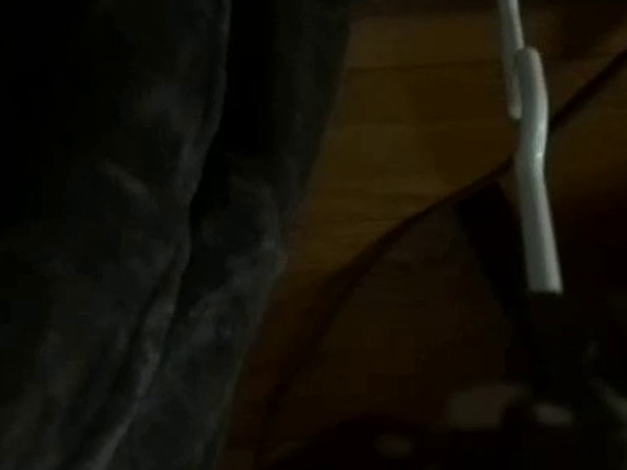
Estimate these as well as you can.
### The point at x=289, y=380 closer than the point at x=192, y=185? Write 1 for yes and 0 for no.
0

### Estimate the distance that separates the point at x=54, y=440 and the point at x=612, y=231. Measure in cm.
87.7 centimetres

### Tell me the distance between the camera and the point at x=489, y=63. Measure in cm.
99.7 centimetres

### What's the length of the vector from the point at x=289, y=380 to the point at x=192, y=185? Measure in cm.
77.3 centimetres

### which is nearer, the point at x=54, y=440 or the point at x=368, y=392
The point at x=54, y=440

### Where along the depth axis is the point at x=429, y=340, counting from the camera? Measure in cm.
115.8 centimetres

